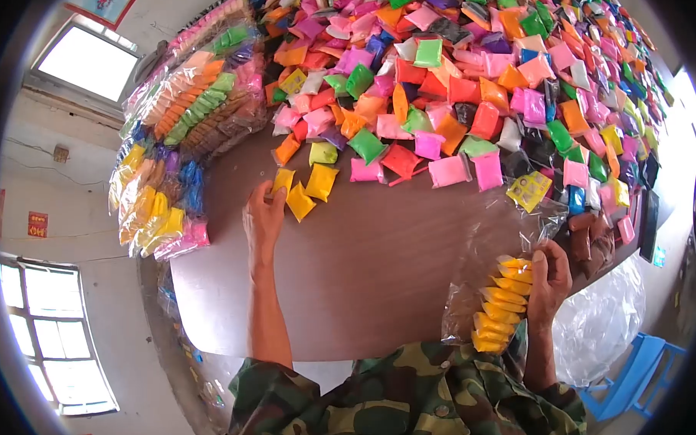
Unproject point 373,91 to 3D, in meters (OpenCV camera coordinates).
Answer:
(0.046, -0.229, 0.381)

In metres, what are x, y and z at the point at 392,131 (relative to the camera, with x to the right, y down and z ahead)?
(0.076, -0.146, 0.378)

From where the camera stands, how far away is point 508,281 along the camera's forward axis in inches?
11.60

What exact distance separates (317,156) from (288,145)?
0.266 feet

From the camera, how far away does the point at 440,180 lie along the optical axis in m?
0.362

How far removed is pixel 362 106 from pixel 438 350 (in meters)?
0.432

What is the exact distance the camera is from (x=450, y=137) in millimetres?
352

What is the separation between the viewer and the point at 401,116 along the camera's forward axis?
0.349 meters

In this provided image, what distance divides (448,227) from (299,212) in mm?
282

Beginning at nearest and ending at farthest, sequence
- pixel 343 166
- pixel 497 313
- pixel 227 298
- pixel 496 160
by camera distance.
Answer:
pixel 497 313, pixel 496 160, pixel 343 166, pixel 227 298

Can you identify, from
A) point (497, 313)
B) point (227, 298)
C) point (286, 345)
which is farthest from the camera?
point (227, 298)

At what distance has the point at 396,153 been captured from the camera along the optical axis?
38.8cm

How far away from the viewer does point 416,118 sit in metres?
0.360

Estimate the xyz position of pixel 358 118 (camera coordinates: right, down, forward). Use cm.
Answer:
(1.7, -17.2, 38.2)

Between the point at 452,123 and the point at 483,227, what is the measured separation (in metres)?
0.180

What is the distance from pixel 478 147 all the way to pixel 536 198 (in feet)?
0.442

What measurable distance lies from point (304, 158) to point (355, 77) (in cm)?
19.4

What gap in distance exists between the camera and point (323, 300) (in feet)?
1.471

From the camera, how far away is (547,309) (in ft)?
0.739

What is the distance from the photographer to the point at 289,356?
0.347 meters

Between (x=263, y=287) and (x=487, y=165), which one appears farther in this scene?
(x=263, y=287)

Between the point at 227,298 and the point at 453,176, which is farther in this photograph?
the point at 227,298

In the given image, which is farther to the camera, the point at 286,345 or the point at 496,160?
the point at 286,345
